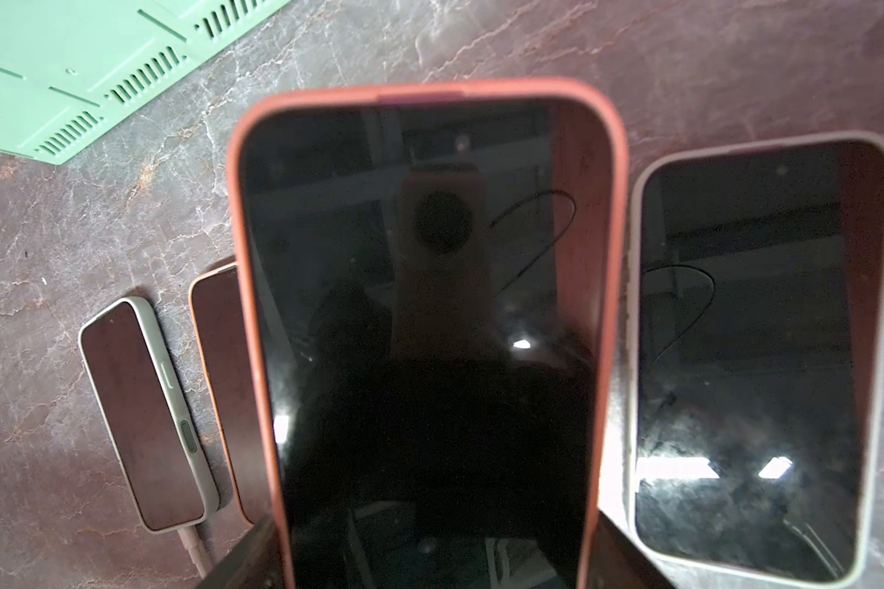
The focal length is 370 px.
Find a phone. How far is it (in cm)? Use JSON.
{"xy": [158, 449], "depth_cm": 25.7}
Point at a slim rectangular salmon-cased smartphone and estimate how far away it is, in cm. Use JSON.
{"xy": [213, 289], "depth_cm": 22.5}
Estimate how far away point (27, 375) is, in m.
0.323
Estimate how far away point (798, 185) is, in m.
0.129
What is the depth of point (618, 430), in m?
0.161
